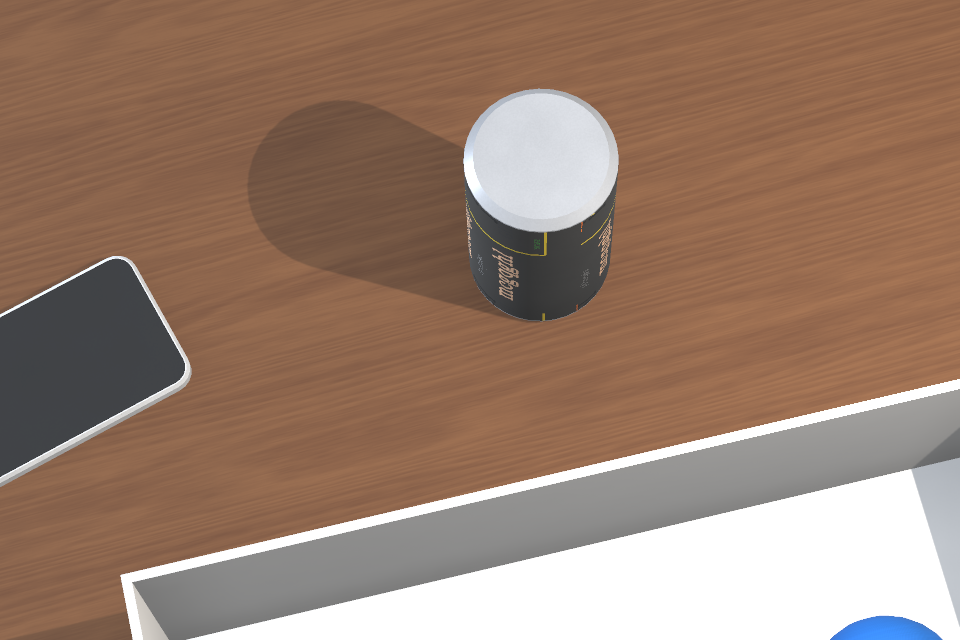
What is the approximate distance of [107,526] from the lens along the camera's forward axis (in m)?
1.13

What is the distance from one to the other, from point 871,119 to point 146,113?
0.35 meters

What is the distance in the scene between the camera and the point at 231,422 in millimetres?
1147

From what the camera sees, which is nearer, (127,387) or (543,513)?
(543,513)

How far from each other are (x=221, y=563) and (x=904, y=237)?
1.222 ft

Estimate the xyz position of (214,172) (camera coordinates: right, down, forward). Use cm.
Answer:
(-12.7, -7.0, 118.9)

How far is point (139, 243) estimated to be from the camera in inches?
46.35

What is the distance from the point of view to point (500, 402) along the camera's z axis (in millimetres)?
1148

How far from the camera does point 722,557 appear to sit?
3.671 ft

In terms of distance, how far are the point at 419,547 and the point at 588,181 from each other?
0.17 metres

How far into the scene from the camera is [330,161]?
118.9 cm

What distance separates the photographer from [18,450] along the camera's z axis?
1.14 meters

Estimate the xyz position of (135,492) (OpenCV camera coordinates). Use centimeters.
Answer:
(-15.7, 7.9, 113.7)

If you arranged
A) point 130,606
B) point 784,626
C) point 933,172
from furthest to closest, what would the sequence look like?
point 933,172 > point 784,626 > point 130,606

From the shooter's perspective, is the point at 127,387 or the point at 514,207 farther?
the point at 127,387

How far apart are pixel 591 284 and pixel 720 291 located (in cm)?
6.7

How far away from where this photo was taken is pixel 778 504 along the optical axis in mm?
1127
